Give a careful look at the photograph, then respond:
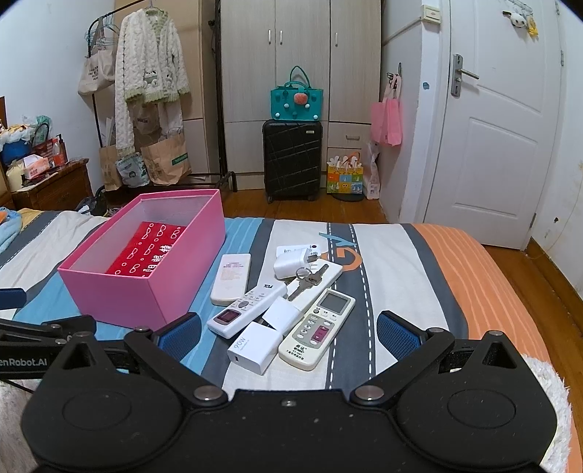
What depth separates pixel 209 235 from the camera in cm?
48.2

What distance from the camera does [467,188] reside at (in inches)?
49.17

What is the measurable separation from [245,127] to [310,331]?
1.631m

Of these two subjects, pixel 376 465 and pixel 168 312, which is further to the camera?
pixel 168 312

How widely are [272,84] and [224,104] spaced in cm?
34.0

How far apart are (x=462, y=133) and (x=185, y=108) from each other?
5.704ft

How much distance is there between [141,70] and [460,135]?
1711 mm

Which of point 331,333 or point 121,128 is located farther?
point 121,128

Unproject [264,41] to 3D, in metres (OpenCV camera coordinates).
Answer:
(-0.168, -1.253, 1.411)

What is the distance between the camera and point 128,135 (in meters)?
1.262

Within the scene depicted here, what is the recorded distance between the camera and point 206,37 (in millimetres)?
1436

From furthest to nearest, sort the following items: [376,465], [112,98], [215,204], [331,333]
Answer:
[112,98], [215,204], [331,333], [376,465]

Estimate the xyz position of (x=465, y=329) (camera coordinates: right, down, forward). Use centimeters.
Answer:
(25.4, 13.1, 32.0)

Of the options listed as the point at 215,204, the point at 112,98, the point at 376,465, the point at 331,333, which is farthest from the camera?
the point at 112,98

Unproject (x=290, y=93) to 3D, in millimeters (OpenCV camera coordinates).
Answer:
(-4, -848, 1450)

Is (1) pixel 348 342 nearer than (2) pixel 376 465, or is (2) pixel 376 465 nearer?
(2) pixel 376 465

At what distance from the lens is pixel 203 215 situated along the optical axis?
454mm

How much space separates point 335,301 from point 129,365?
1.125 ft

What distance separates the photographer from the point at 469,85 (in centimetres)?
97.7

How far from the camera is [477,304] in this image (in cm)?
35.9

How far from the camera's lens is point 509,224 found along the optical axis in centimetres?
131.0

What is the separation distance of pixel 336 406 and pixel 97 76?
6.651ft

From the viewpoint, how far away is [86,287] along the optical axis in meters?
0.324
